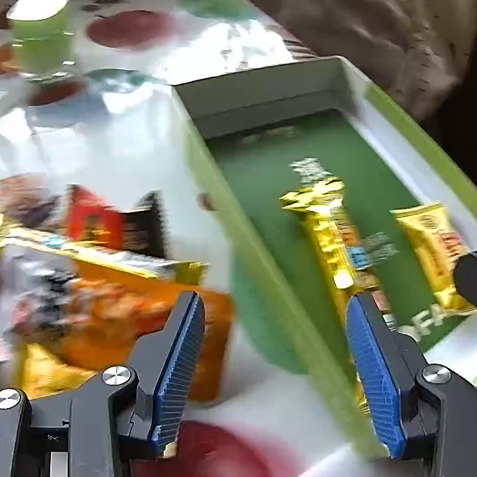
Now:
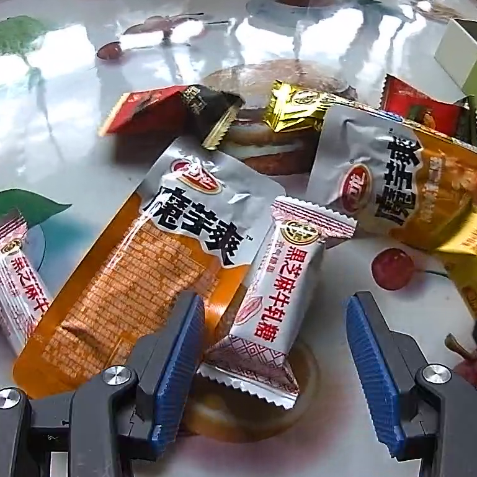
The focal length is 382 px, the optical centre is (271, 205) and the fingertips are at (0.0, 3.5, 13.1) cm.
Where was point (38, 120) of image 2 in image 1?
out of view
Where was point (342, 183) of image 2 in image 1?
[12, 314]
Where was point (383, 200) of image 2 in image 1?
[40, 329]
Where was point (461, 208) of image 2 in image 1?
[107, 334]
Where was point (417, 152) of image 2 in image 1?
[68, 284]
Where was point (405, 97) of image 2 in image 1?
[85, 209]
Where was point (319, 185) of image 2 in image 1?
[0, 315]
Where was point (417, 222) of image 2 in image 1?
[71, 349]
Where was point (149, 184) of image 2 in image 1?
out of view
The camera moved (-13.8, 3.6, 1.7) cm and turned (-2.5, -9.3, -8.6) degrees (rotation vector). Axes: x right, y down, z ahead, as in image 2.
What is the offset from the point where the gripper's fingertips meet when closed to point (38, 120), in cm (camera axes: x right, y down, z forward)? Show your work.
Same point in image 1: out of view, so can't triangulate
Depth ≈ 16.7 cm
Right of the camera ≈ -12.0 cm
Down from the camera ≈ -4.4 cm
Offset = (right, down, depth) - fingertips = (-12.0, -4.4, 16.7) - (0.0, 3.5, 13.1) = (-12.0, -7.9, 3.6) cm
Between the fingers? no
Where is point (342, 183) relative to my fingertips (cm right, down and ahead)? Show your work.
Same point in image 1: (12, 314)
Lens distortion: too large to triangulate
Depth ≈ 15.5 cm
Right of the camera = (x - centre x) × depth / focal length = (342 - 271) × 15.5 / 382 = 2.9 cm
Down from the camera = (y - centre y) × depth / focal length = (183 - 205) × 15.5 / 382 = -0.9 cm
Offset = (right, down, depth) - fingertips = (2.9, -0.9, 15.5) - (0.0, 3.5, 13.1) = (2.9, -4.4, 2.4) cm
Between the fingers? no
